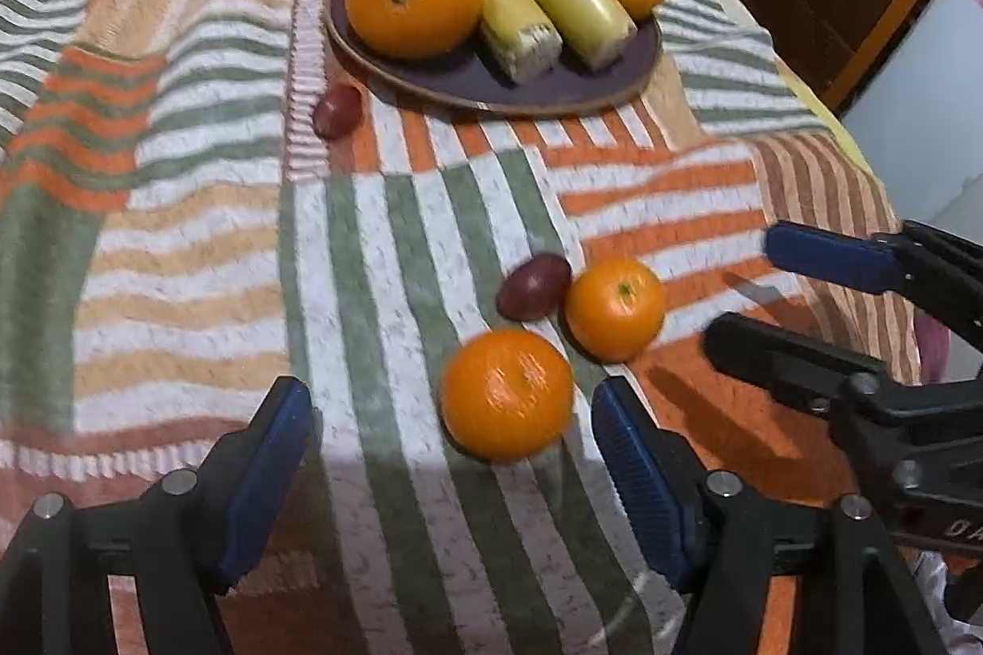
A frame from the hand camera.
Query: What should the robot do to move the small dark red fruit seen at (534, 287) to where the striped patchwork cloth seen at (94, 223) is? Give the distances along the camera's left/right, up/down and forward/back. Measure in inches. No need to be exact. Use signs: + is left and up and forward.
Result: (7, 1, 0)
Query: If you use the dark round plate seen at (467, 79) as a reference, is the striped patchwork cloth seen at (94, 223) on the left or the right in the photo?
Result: left
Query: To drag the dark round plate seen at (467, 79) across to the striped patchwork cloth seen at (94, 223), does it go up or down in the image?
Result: down
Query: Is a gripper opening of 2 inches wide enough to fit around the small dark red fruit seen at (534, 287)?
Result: yes
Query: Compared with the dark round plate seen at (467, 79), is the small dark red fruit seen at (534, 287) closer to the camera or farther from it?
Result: closer
